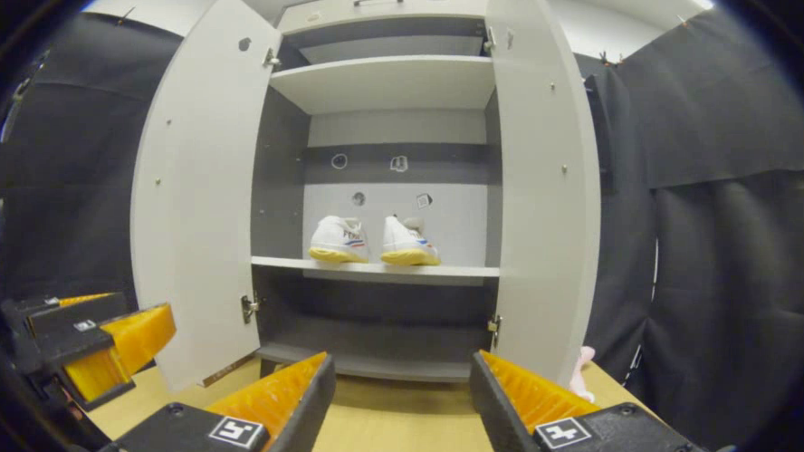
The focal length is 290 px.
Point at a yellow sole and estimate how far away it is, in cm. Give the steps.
Pixel: (330, 255)
Edges: (309, 252), (366, 261)
Size in the image = √((366 − 309)² + (261 − 252)²) = 58 px
Physical size ≈ 10.0 cm
Depth = focal length × physical size / size in the image = 290 × 10.0 / 58 = 50.0 cm
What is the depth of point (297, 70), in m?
0.50
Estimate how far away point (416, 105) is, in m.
0.71
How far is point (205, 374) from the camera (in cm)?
35.4
